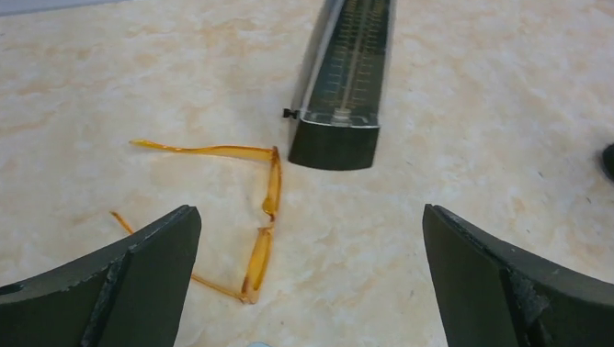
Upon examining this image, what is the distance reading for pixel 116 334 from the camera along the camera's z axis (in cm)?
8.8

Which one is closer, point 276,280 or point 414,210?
point 276,280

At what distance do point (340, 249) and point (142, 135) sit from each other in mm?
241

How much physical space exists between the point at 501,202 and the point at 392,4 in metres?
0.255

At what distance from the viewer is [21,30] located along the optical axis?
0.484m

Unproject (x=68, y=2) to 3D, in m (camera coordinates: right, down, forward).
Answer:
(-0.322, -0.232, 0.528)

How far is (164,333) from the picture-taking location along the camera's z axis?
116mm

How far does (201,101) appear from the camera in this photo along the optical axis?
457mm

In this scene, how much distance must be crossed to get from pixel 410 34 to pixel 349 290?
375 millimetres

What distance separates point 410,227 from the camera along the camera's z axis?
402mm

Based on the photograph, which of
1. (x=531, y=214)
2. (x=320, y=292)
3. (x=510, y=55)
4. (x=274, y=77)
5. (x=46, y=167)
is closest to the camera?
(x=320, y=292)

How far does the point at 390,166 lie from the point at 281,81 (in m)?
0.169

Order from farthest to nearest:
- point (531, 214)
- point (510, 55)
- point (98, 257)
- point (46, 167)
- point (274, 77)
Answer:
point (510, 55)
point (274, 77)
point (531, 214)
point (46, 167)
point (98, 257)

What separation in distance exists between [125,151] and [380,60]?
27.4 centimetres

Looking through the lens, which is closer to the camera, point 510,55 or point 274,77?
point 274,77

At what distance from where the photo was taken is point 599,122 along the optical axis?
19.92 inches

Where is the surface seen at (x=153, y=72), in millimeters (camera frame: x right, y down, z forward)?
(-184, -121, 471)

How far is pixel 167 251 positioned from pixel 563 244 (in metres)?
0.429

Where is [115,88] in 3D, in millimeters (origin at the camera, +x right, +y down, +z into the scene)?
(-220, -98, 454)

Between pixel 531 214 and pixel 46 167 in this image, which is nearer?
pixel 46 167

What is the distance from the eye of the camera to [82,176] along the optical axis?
39.4 cm

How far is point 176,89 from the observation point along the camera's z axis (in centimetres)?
46.2

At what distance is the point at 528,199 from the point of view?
17.10 inches
